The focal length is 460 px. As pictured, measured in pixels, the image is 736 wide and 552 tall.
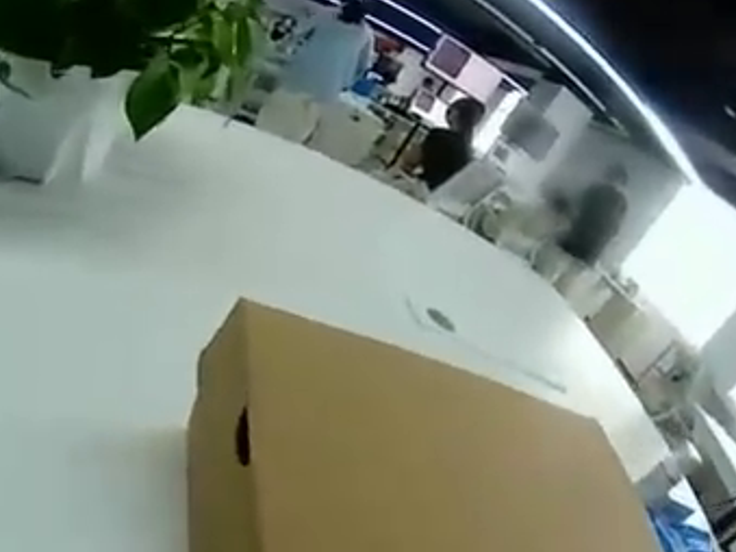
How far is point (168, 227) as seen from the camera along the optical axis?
0.397m

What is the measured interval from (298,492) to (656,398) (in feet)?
14.683

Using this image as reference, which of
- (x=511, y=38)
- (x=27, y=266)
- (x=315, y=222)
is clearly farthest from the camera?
(x=511, y=38)

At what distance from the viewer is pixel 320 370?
161 millimetres

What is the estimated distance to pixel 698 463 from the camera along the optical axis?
37.4 centimetres

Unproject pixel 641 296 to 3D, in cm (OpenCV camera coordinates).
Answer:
(277.5, 2.0, 409.2)

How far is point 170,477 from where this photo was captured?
19.6 centimetres

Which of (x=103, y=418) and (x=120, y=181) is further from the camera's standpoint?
(x=120, y=181)

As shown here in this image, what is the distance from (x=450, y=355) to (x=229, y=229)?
0.265 meters

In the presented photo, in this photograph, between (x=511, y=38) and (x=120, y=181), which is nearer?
(x=120, y=181)

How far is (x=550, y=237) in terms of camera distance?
2.940m

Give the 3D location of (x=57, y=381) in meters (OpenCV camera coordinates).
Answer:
(-0.168, 0.048, 0.203)

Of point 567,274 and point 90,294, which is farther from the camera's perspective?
point 567,274

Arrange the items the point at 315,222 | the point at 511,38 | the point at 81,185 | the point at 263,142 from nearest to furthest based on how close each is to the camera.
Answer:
the point at 81,185 < the point at 315,222 < the point at 263,142 < the point at 511,38

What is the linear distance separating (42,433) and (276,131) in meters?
2.571

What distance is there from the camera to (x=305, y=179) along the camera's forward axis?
73.3cm

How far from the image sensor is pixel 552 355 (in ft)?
2.327

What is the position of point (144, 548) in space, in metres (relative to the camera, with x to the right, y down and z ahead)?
(-0.098, 0.115, 0.157)

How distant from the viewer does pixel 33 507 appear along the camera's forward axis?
141 mm

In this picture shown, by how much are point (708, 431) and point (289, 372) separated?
92.41 inches

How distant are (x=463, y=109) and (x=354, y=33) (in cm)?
72.1

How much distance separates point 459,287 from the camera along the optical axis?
69.2 centimetres

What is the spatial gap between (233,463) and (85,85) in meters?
0.358
